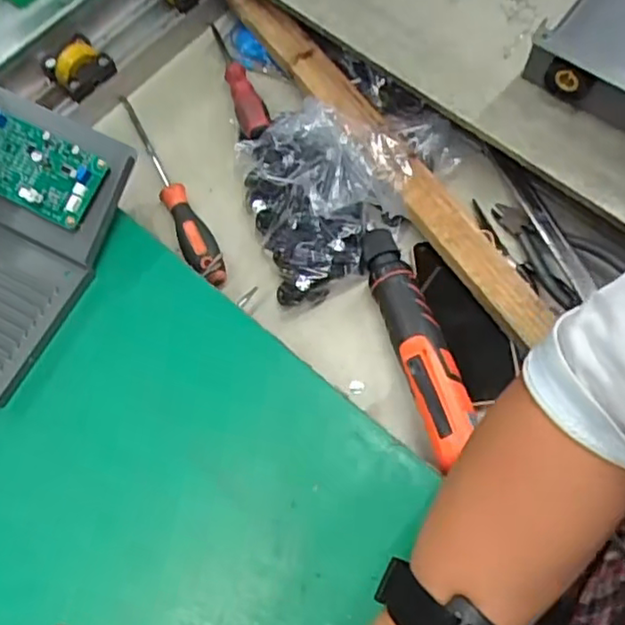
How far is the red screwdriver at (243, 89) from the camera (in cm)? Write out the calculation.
Edge pixels: (213, 24), (244, 139)
Actual size across the line of sight ≈ 11.7 cm
Size in the image = sqrt((244 - 213)^2 + (139 - 24)^2) = 119 px
Focal length ≈ 670 px
Distance = focal length * actual size / size in the image = 670 * 11.7 / 119 = 65.9 cm
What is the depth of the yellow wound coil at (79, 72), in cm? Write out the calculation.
Edge pixels: (62, 90), (107, 54)
Actual size across the line of sight ≈ 5.5 cm
Size in the image = sqrt((107 - 62)^2 + (90 - 54)^2) = 58 px
Distance = focal length * actual size / size in the image = 670 * 5.5 / 58 = 63.5 cm
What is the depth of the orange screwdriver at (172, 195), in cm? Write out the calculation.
Edge pixels: (123, 96), (219, 287)
Actual size across the line of sight ≈ 20.2 cm
Size in the image = sqrt((219 - 123)^2 + (287 - 96)^2) = 214 px
Distance = focal length * actual size / size in the image = 670 * 20.2 / 214 = 63.2 cm
